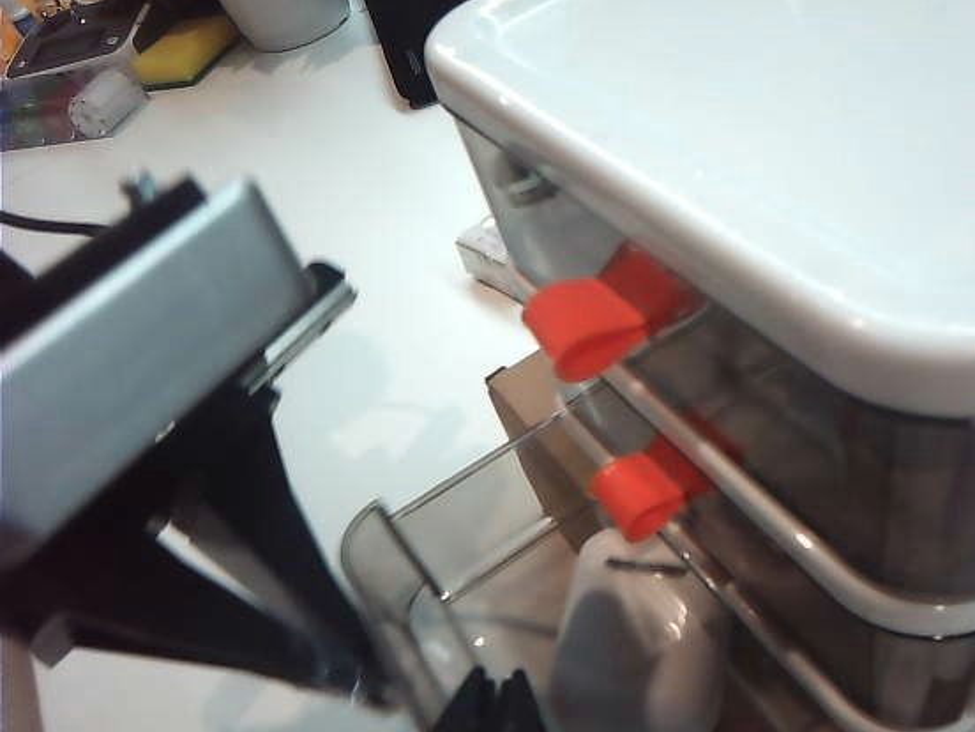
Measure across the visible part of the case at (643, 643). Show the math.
Real span ≈ 4.4 cm
Edge pixels: (560, 625), (725, 661)
Span in pixels = √((725 - 560)² + (661 - 625)²) = 169 px
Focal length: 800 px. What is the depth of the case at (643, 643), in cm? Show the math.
Distance from the camera = focal length × real span / span in pixels = 800 × 4.4 / 169 = 20.8 cm
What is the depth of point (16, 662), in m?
0.395
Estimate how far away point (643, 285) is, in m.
0.123
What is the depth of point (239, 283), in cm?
12.9
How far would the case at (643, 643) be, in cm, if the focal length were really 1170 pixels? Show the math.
Distance from the camera = focal length × real span / span in pixels = 1170 × 4.4 / 169 = 30.5 cm
